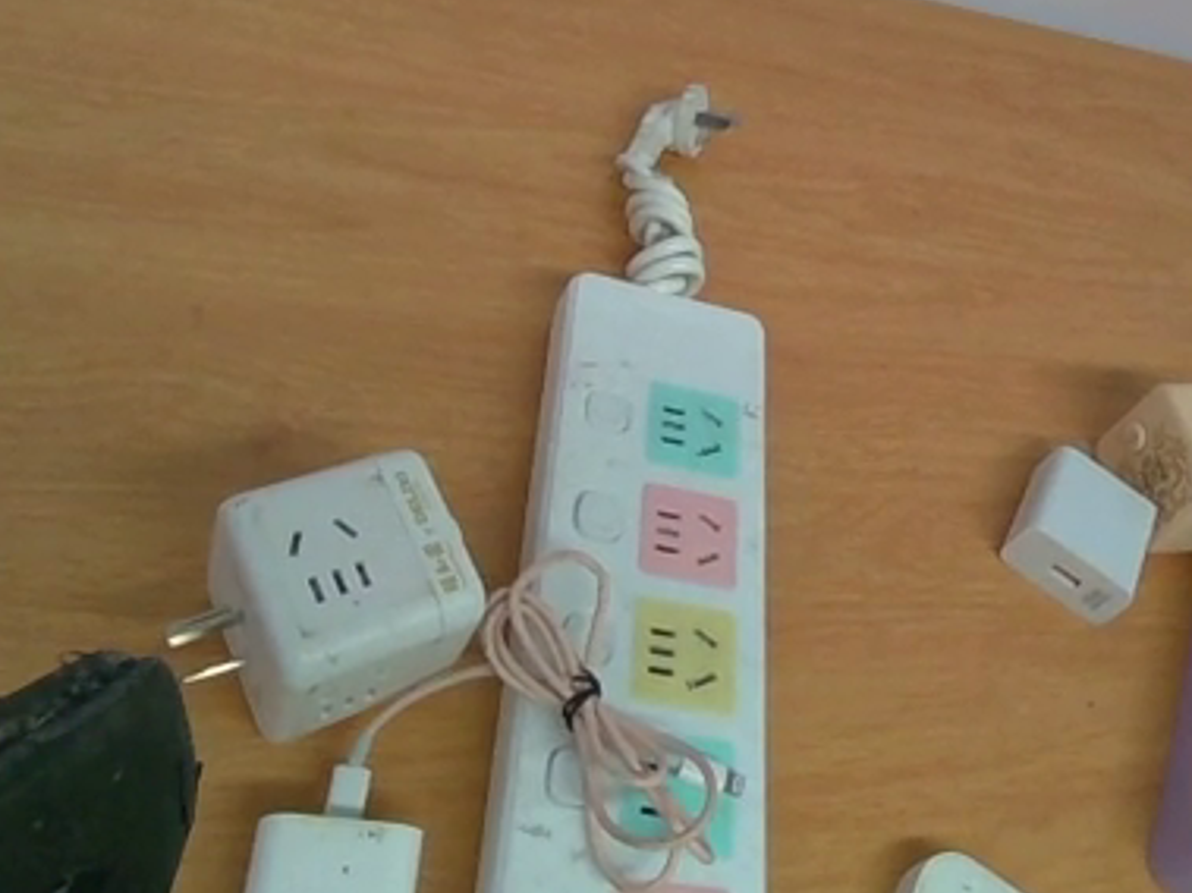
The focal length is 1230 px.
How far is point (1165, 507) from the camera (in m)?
0.51
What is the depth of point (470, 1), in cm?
56.9
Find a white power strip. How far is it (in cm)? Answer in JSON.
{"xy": [649, 683], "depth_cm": 37.1}
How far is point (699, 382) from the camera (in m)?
0.45
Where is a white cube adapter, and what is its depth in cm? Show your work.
Location: (341, 592)
Edge pixels: (223, 634), (461, 535)
Size in pixels = sqrt((461 - 223)**2 + (634 - 535)**2) = 258 px
Real size ~ 6.8 cm
Distance = focal length * real size / size in pixels = 1230 * 6.8 / 258 = 32.4 cm
